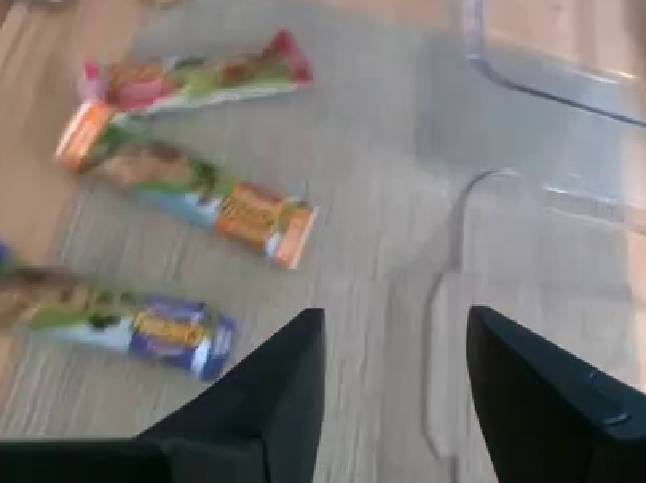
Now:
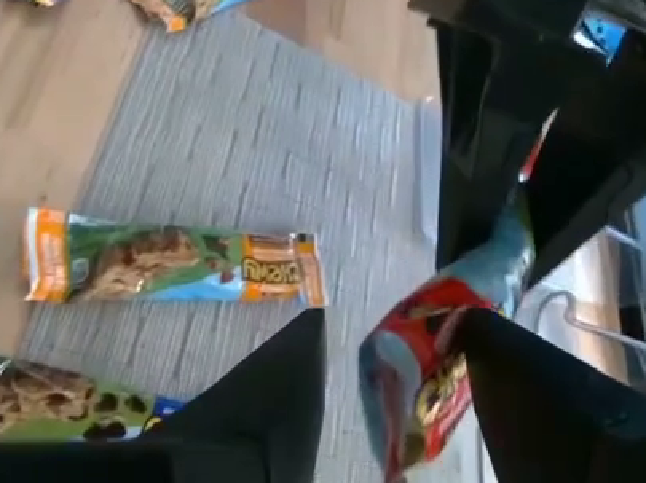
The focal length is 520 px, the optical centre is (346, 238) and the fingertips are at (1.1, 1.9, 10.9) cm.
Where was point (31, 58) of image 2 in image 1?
[53, 41]
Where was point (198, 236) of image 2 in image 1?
[197, 162]
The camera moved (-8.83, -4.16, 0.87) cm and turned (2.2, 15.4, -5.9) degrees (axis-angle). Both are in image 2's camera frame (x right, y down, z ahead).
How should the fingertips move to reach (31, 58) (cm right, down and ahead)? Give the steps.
In image 1: (53, 41)
Lens distortion: small
Without the rotation = (53, 41) rotated by (-2.2, -15.4, 5.9) degrees = (-134, -19)
Shift in x = -134 - 31 = -165 px
Pixels from centre = -134 - 346 = -480 px
Depth = (focal length · move right - pixels from centre · move ahead) / shift = (520 · (-8.83) - (-480) · 0.87) / (-165) = (-4591.6 - (-417.6)) / (-165) = -4174 / (-165) = 25.3 cm
Right of the camera ≈ -15.6 cm
Down from the camera ≈ -8.9 cm
From the fingertips = (right, down, depth) - fingertips = (-15.6, -8.9, 25.3) - (1.1, 1.9, 10.9) = (-16.7, -10.8, 14.4) cm
Between the fingers? no
